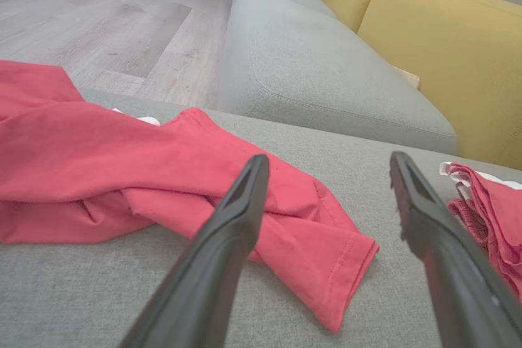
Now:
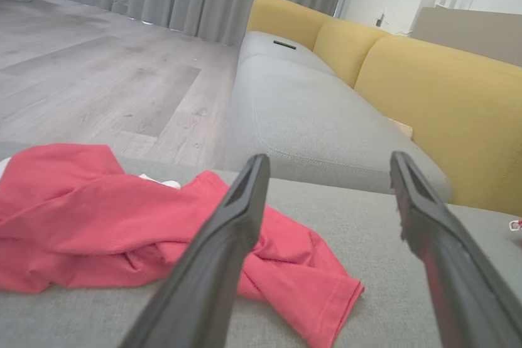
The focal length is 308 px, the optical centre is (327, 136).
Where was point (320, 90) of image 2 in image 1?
[322, 32]
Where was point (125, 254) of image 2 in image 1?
[81, 202]
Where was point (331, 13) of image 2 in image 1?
out of view
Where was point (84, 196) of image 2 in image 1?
[23, 127]
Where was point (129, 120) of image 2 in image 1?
[113, 59]
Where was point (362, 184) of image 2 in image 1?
[366, 134]
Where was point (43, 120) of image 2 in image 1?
[18, 56]
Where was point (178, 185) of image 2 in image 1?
[156, 122]
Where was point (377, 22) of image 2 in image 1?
out of view
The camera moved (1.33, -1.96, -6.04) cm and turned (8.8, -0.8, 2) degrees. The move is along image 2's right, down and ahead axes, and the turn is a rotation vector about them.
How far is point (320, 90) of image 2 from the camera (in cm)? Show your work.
Match in image 1: (322, 32)
Lens distortion: small
With the camera's turn undone = (322, 32) rotated by (-8.8, 0.8, -2) degrees = (324, 83)
Parallax in y = 83 - 90 = -7 px, too small to triangulate
Estimated depth ≈ 112.2 cm
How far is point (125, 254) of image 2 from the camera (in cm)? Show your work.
Match in image 1: (81, 202)
Lens distortion: too large to triangulate
Estimated depth ≈ 23.9 cm
